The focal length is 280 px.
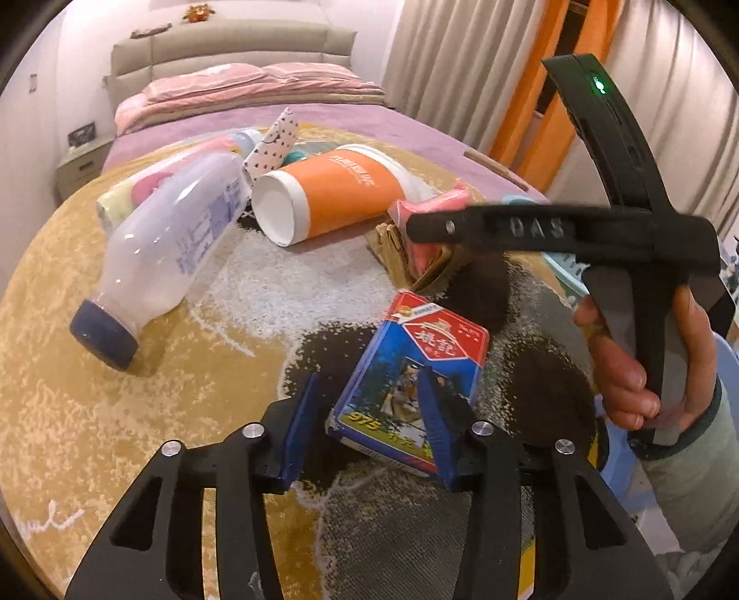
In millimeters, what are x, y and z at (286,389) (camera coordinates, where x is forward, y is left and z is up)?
(132, 41, -41)

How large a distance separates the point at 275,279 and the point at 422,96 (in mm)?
2593

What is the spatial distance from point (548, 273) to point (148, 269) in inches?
12.98

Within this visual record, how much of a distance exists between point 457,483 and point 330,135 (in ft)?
1.360

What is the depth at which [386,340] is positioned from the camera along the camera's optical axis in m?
0.138

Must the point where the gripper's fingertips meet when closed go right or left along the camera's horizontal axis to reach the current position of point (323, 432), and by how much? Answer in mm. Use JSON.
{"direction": "left", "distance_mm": 22}

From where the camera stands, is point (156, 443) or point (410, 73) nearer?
point (156, 443)

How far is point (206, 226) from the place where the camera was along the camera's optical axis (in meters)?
0.145

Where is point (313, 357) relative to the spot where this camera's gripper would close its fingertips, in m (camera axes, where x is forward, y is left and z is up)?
(0.015, 0.030, 0.007)

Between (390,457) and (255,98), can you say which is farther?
(255,98)

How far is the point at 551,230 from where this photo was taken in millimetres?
94

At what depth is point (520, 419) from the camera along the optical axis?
146 mm

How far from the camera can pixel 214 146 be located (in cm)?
18.9

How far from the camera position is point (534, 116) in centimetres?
141.6

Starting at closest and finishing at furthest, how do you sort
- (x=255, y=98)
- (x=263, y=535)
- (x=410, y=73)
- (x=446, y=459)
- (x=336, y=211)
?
(x=263, y=535), (x=446, y=459), (x=336, y=211), (x=255, y=98), (x=410, y=73)

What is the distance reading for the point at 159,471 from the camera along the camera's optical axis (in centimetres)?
5.4

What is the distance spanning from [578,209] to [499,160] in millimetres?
2169

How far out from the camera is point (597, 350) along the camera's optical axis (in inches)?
4.48

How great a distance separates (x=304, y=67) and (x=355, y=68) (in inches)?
40.46

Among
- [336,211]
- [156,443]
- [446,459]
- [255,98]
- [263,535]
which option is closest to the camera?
[263,535]

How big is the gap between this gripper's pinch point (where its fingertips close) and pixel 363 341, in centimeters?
3.3

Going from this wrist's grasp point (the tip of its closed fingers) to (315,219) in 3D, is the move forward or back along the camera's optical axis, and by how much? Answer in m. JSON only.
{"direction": "forward", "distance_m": 0.042}

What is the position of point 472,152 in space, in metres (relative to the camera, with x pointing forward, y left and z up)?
(1.232, -0.520, 0.783)

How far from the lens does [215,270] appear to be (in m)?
0.166

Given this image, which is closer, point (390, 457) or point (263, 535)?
point (263, 535)

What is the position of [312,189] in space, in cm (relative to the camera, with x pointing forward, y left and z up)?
(16.6, 3.6, 7.3)

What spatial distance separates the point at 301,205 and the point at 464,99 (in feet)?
7.535
